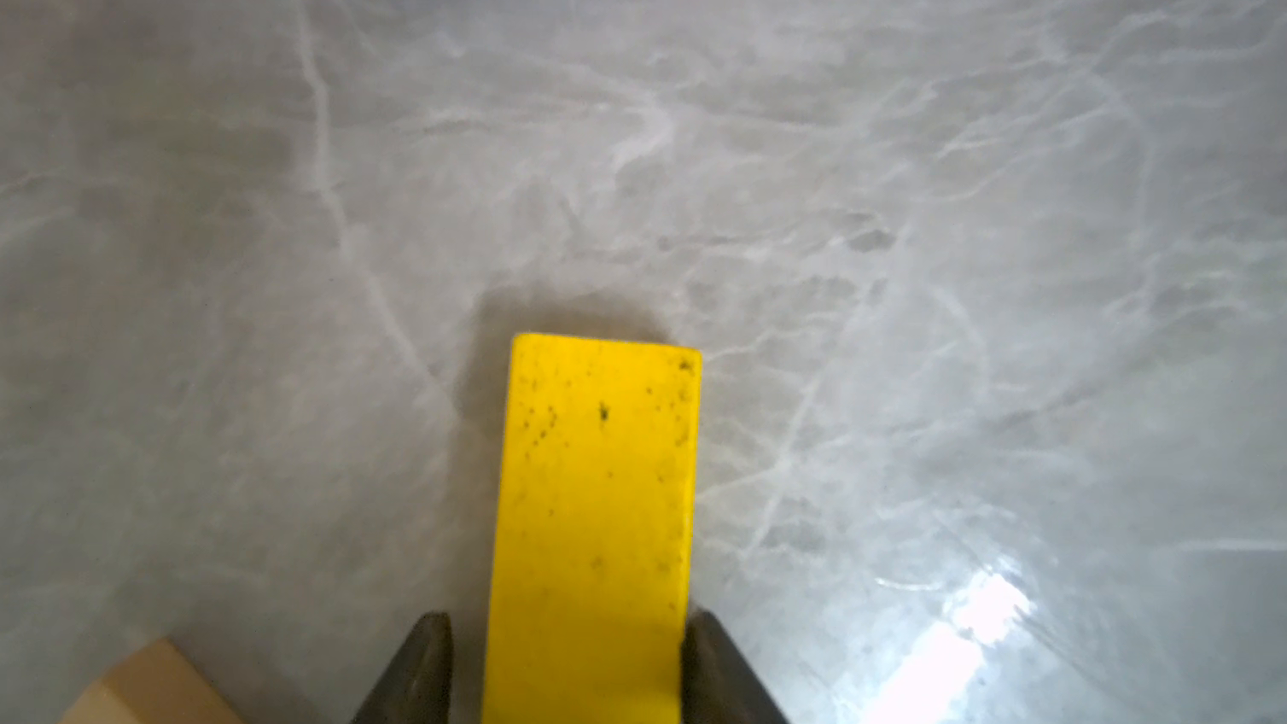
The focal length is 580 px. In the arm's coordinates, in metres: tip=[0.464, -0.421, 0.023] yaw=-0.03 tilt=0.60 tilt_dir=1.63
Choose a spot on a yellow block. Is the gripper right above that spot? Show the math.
Yellow block: pixel (592, 554)
Where the gripper would land: (563, 650)
Error right in the image ≈ 0.004 m
Error up in the image ≈ 0.017 m
Image right, in the arm's axes = (cos(yaw), sin(yaw)) = (cos(-0.03), sin(-0.03)) = (1.000, -0.030)
Image up, in the arm's axes = (-sin(yaw), cos(yaw)) = (0.030, 1.000)
Move = error right × image right + error up × image up = 0.004 × (1.000, -0.030) + 0.017 × (0.030, 1.000) = (0.005, 0.017) m
New position = tip + move = (0.464, -0.421) + (0.005, 0.017) = (0.469, -0.404) m
Length of the move = √(0.005² + 0.017²) = 0.018 m
Lined up (within 0.02 m)? 0.018 < 0.02, so yes
